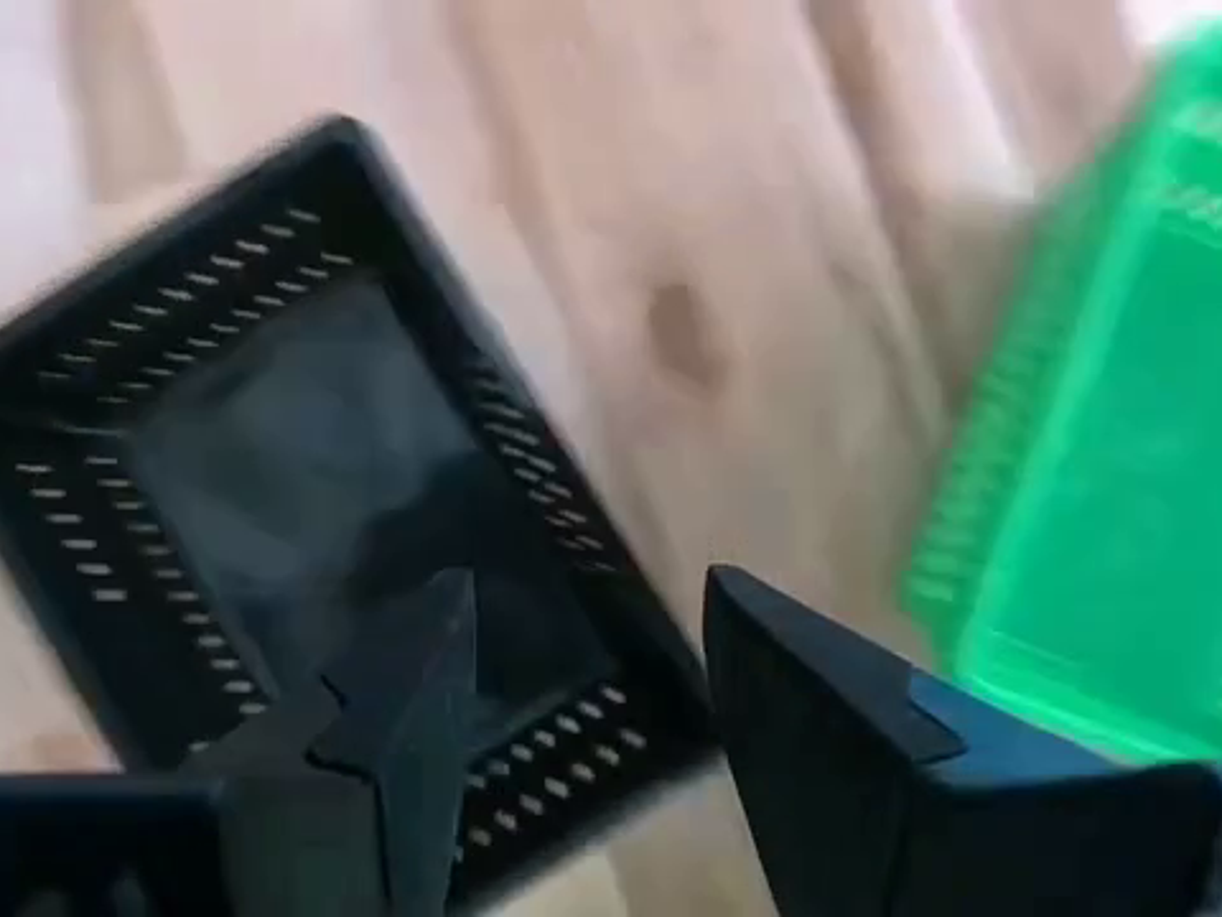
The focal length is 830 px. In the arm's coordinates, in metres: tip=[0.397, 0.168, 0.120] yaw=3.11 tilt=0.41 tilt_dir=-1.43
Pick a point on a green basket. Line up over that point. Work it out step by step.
Green basket: pixel (1111, 582)
Going straight down, the gripper lands at: (587, 550)
Error right in the image ≈ 0.148 m
Error up in the image ≈ -0.008 m
Image right, in the arm's axes = (cos(yaw), sin(yaw)) = (cos(3.11), sin(3.11)) = (-1.000, 0.032)
Image up, in the arm's axes = (-sin(yaw), cos(yaw)) = (-0.032, -1.000)
Move = error right · image right + error up · image up = 0.148 · (-1.000, 0.032) + (-0.008) · (-0.032, -1.000) = (-0.148, 0.013) m
New position = tip + move = (0.397, 0.168) + (-0.148, 0.013) = (0.249, 0.181) m
Length of the move = √((-0.148)² + 0.013²) = 0.149 m
Lined up before the move (within 0.02 m)? 0.149 ≥ 0.02, so no
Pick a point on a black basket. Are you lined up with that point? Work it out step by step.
Black basket: pixel (245, 441)
Going straight down, the gripper lands at: (587, 550)
Error right in the image ≈ -0.097 m
Error up in the image ≈ 0.030 m
Image right, in the arm's axes = (cos(yaw), sin(yaw)) = (cos(3.11), sin(3.11)) = (-1.000, 0.032)
Image up, in the arm's axes = (-sin(yaw), cos(yaw)) = (-0.032, -1.000)
Move = error right · image right + error up · image up = -0.097 · (-1.000, 0.032) + 0.030 · (-0.032, -1.000) = (0.096, -0.033) m
New position = tip + move = (0.397, 0.168) + (0.096, -0.033) = (0.493, 0.135) m
Length of the move = √(0.096² + (-0.033)²) = 0.102 m
Lined up (within 0.02 m)? 0.102 ≥ 0.02, so no
